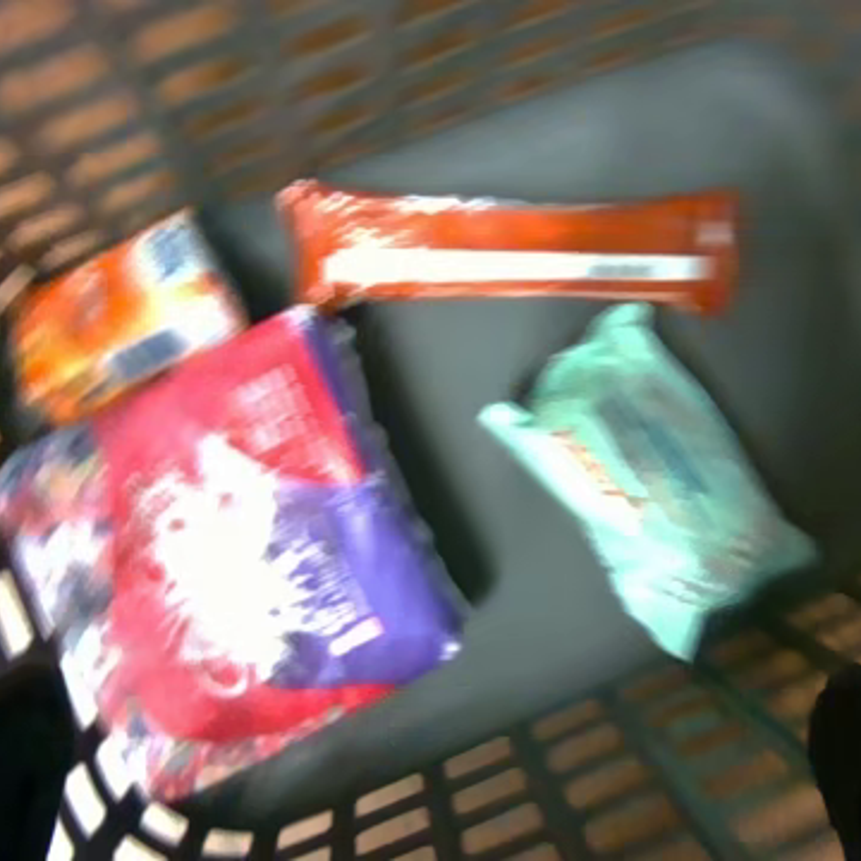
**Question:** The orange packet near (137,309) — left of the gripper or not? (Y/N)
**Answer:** Y

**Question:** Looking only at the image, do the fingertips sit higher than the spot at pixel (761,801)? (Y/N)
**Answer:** Y

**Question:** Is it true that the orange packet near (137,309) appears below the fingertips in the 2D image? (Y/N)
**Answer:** N

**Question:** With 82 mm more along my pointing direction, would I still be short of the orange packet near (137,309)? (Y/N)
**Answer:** Y

